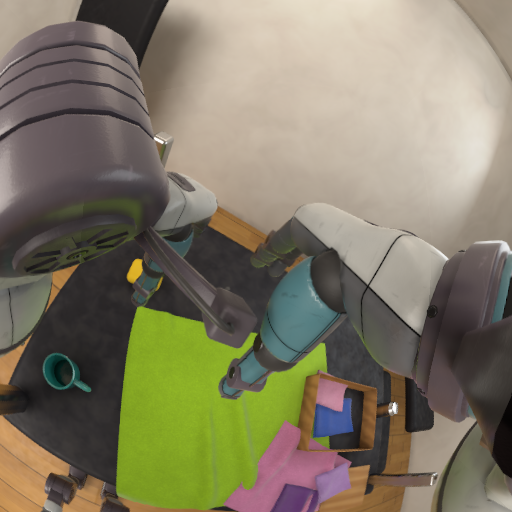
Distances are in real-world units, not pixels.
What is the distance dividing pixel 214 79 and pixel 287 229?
1.653 m

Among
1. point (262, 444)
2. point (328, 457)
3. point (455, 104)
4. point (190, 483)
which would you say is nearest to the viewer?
point (190, 483)

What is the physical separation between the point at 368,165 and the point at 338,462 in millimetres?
1765

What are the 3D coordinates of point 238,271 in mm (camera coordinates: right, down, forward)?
(-56, 49, 705)

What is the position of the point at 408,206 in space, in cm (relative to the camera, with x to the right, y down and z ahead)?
(129.9, -42.2, 156.0)

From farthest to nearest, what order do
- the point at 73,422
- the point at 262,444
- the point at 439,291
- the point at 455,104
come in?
the point at 455,104 > the point at 262,444 > the point at 73,422 > the point at 439,291

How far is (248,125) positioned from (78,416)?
5.831 feet

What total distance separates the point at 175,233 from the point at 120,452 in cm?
48.9

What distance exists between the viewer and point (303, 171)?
162.1cm

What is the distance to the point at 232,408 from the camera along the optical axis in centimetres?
45.7

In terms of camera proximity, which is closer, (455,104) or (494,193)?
(455,104)

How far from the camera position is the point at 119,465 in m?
0.251

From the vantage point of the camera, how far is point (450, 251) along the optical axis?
1706mm

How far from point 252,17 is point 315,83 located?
0.643 meters

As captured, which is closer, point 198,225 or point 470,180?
point 198,225

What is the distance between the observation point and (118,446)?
0.913 feet

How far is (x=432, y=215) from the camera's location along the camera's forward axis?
1.532m

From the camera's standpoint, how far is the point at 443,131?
1034 mm

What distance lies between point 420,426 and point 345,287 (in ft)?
6.988

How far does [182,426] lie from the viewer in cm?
37.8

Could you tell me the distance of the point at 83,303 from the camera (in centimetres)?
40.8

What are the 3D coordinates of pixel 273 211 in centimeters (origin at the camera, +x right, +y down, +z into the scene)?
(15.6, -39.7, 195.7)

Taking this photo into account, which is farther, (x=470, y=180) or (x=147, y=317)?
(x=470, y=180)
